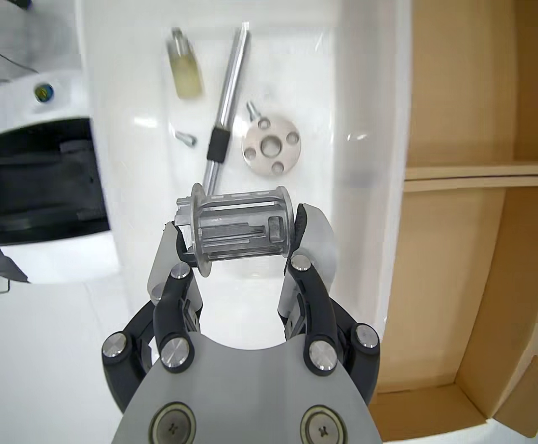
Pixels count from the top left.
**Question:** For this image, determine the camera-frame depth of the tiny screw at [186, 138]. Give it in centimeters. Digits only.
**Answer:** 21

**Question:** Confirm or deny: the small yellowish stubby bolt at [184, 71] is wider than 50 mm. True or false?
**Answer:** False

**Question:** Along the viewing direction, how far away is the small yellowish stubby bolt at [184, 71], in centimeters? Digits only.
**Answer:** 18

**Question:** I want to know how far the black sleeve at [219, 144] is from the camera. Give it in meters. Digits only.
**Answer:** 0.20

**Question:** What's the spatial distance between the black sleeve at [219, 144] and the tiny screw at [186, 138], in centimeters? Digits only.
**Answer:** 4

